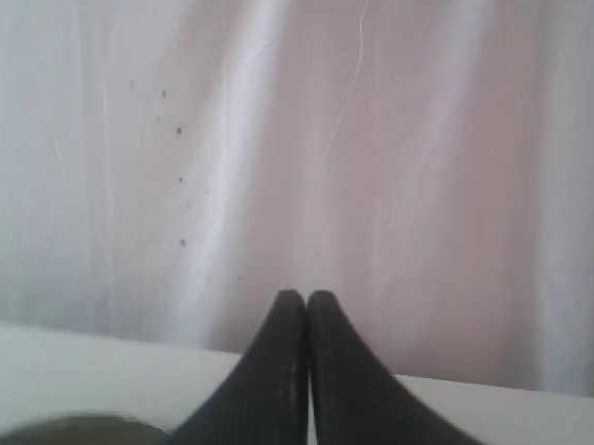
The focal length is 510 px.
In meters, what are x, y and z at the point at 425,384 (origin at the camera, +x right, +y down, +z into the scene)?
(0.177, 0.224, 0.731)

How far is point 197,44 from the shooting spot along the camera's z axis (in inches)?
32.40

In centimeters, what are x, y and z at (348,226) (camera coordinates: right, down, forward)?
(8.1, 0.6, 80.6)

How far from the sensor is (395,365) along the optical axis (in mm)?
818

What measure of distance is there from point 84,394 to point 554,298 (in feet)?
2.152

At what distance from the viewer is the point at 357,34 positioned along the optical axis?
776mm

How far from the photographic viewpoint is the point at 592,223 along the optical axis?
0.740 meters

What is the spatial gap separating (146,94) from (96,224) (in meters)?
0.245

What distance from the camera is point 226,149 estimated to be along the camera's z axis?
2.732 feet

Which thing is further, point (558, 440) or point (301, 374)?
point (558, 440)

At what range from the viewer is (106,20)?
84.5 centimetres

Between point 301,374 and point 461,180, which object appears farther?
point 461,180

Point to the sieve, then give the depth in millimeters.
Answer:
(58, 440), 487 millimeters

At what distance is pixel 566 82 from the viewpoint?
72.9 cm

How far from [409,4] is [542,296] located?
1.547ft

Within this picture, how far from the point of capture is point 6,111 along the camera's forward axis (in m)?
0.910

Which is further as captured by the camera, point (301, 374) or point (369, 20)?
point (369, 20)

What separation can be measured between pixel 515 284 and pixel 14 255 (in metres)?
0.858
